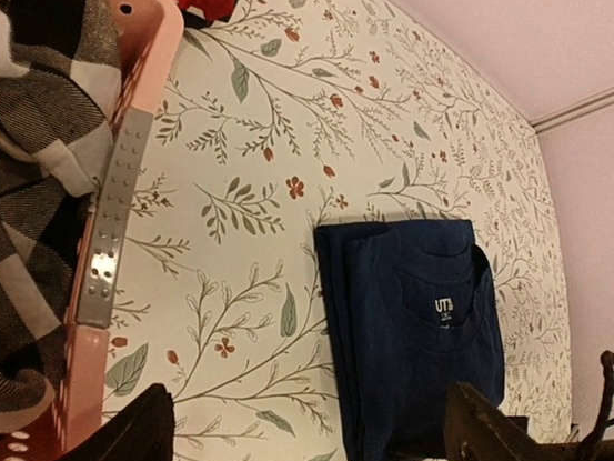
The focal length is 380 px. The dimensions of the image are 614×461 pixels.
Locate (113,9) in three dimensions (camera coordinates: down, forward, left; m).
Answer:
(-0.101, 0.139, 0.090)

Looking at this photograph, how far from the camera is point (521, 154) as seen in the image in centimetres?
63.9

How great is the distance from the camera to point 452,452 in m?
0.086

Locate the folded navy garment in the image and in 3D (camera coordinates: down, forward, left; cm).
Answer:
(411, 342), at (9.0, 28.7, -8.3)

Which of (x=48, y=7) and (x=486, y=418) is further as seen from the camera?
(x=48, y=7)

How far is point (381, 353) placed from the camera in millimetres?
264

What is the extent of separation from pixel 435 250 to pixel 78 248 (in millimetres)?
291

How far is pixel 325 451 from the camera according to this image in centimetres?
23.9

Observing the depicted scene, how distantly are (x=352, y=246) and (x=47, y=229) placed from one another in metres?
0.202

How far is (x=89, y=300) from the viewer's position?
10.4 cm

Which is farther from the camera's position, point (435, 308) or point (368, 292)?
point (435, 308)

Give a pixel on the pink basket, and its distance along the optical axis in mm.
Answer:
(141,74), 130 mm

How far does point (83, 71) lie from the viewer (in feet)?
0.436

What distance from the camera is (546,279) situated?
1.951 ft

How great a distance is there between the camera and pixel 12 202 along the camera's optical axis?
123 mm

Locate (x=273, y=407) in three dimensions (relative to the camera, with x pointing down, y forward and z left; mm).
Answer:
(113, 224, 21)

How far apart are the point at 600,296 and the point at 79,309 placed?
0.905 m

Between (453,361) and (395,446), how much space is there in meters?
0.098

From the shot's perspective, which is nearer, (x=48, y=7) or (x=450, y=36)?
(x=48, y=7)
